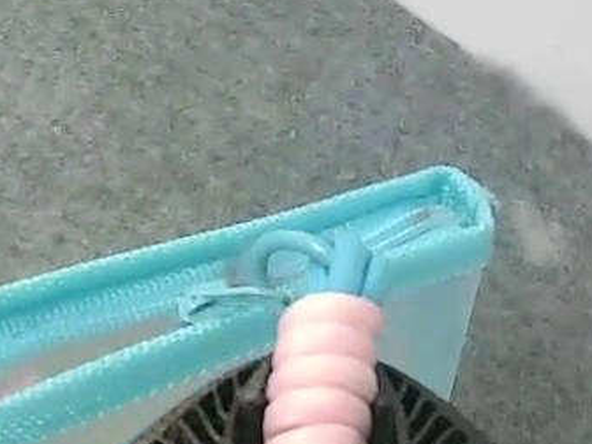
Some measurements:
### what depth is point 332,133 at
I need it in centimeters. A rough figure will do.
42 cm

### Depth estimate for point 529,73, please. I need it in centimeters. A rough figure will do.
44 cm

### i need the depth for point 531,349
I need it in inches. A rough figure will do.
14 in

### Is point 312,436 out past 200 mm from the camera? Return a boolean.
False

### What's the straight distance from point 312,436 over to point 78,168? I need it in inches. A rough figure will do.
12 in

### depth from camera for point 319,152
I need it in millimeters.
417 mm

